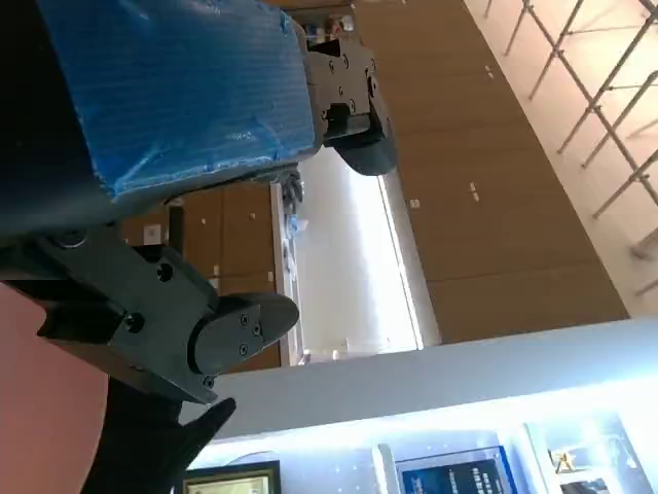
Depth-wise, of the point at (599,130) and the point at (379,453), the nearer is the point at (379,453).
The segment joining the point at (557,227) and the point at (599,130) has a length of 4.0 feet.
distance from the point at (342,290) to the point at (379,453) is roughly 4.1 feet
